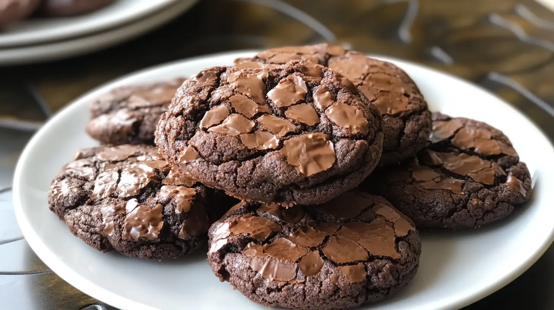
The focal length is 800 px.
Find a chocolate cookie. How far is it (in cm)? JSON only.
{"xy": [272, 133], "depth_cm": 27.9}
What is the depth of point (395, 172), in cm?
31.8
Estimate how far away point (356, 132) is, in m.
0.278
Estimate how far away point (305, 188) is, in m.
0.274
